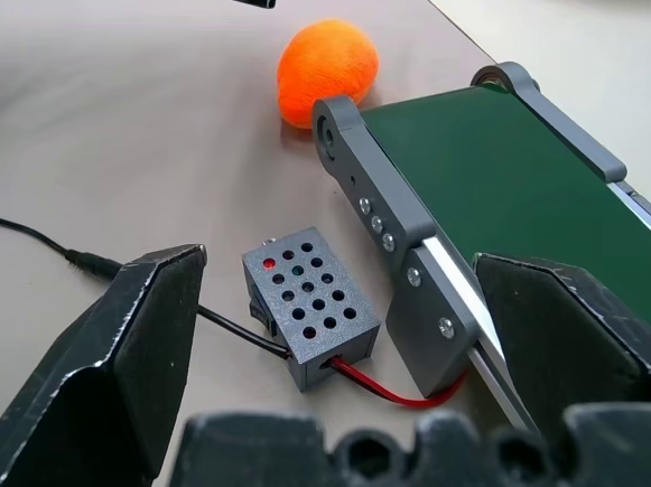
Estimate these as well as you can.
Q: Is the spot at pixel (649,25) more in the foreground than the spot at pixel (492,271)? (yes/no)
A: No
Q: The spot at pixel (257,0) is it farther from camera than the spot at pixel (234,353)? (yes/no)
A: No
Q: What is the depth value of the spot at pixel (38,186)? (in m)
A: 0.259
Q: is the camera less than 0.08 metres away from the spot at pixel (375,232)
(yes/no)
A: No
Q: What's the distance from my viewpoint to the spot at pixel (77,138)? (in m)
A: 0.286
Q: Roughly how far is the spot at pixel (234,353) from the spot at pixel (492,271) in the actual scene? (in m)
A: 0.142
